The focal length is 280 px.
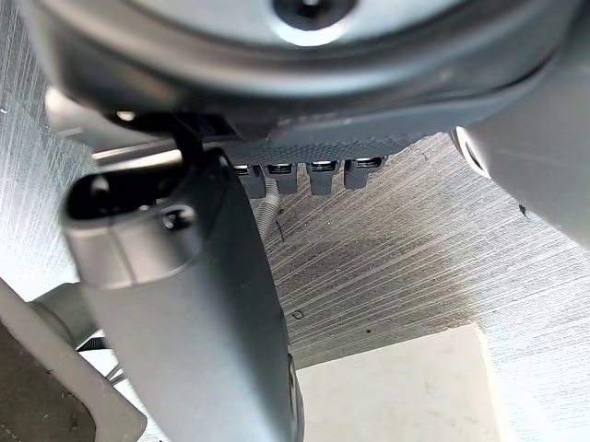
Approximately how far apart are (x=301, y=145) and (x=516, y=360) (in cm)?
101.1

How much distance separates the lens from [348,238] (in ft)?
2.27

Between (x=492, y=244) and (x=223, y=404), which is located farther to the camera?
(x=492, y=244)

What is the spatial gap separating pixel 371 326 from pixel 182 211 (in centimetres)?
84.0

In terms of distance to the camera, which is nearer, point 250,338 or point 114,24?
point 114,24

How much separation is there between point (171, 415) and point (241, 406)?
0.057ft

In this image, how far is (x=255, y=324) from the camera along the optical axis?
0.07 meters

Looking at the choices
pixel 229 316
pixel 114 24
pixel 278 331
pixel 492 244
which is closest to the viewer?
pixel 114 24

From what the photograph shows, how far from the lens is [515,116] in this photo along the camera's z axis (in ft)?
0.18

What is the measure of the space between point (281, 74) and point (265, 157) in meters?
0.04

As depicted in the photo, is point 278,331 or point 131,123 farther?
point 278,331

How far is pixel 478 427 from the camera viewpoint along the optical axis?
1.670 ft

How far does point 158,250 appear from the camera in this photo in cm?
5.0

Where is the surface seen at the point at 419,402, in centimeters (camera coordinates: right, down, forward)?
(26.8, 39.4, 61.7)

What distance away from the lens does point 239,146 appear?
0.07m

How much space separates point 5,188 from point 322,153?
1.23 m

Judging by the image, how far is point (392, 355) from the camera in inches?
31.08

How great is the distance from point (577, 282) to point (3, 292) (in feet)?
3.15

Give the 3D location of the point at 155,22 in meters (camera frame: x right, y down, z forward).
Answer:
(-0.022, -0.031, 0.041)

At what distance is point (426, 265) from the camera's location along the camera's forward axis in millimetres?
683

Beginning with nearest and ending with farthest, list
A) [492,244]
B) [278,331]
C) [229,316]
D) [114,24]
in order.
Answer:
[114,24] < [229,316] < [278,331] < [492,244]

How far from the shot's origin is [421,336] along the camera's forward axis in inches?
30.93

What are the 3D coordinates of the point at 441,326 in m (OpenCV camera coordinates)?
(0.385, 0.273, 0.755)
